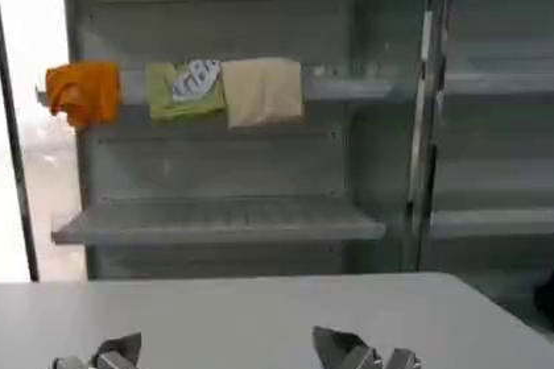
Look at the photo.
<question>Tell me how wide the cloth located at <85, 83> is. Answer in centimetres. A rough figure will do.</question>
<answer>Best guess: 18 centimeters.</answer>
